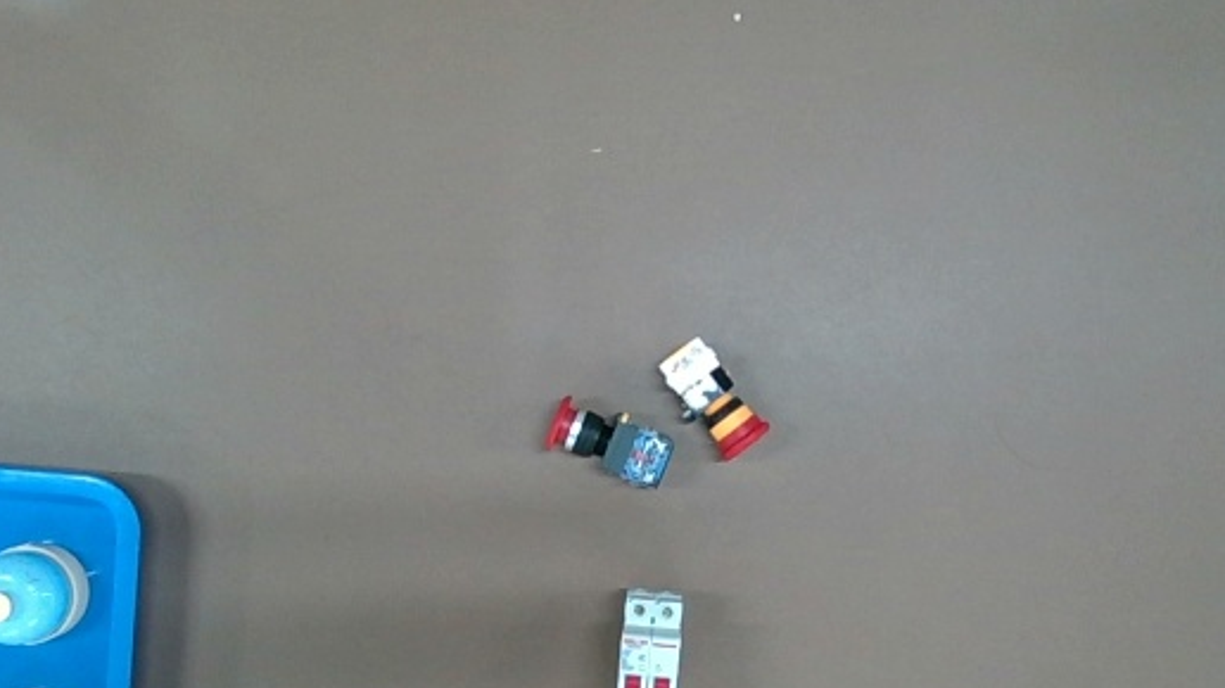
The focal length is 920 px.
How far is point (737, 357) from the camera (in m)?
0.611
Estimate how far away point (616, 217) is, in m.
0.606
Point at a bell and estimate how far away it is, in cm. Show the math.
Position in the image: (22, 594)
Opposite edges: (27, 544), (27, 646)
Apparent size = 646 - 544 = 102 px
Actual size ≈ 6.4 cm
Distance from the camera = focal length × actual size / apparent size = 920 × 6.4 / 102 = 57.7 cm
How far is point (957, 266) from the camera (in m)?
0.613
